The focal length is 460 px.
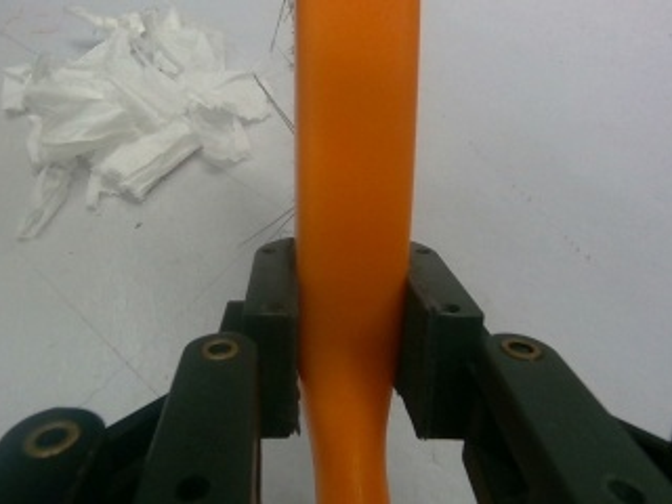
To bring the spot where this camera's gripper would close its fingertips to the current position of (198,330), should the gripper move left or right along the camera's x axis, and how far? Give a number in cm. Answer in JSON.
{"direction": "left", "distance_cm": 5.4}

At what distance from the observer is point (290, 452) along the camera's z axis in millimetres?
147

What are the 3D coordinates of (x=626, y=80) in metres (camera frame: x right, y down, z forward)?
(0.152, -0.090, 0.250)

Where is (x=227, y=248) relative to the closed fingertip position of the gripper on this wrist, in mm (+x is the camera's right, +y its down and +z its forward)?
(-47, -8, 82)

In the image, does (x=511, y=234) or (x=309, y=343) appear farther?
(x=511, y=234)

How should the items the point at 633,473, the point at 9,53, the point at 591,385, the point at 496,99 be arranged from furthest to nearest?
the point at 9,53 > the point at 496,99 > the point at 591,385 > the point at 633,473

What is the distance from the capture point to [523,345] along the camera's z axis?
7.5 cm

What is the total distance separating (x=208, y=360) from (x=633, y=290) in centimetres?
17.4

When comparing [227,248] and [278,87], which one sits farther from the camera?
[278,87]

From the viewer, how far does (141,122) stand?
0.243 m

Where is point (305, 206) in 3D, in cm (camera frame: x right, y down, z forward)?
(-0.6, -0.8, 8.5)

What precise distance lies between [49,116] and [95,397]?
175mm

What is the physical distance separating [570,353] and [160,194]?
0.184m

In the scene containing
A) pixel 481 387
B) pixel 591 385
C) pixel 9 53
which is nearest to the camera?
pixel 481 387

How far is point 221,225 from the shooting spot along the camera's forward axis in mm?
202

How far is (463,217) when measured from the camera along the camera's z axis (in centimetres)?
20.2

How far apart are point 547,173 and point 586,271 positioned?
53 mm

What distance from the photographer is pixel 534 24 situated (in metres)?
0.282

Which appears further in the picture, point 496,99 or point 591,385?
point 496,99

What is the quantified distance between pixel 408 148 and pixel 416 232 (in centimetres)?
11.7

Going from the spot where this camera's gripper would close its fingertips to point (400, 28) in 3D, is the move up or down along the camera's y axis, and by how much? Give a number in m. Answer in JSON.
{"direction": "up", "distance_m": 0.045}

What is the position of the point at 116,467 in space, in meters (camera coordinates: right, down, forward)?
(-0.030, 0.030, 0.061)

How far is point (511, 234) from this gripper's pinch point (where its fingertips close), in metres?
0.112

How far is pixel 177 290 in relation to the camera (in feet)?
0.602

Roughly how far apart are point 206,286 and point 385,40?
0.434ft

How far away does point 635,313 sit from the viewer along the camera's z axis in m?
0.176

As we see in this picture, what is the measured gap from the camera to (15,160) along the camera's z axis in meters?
0.231
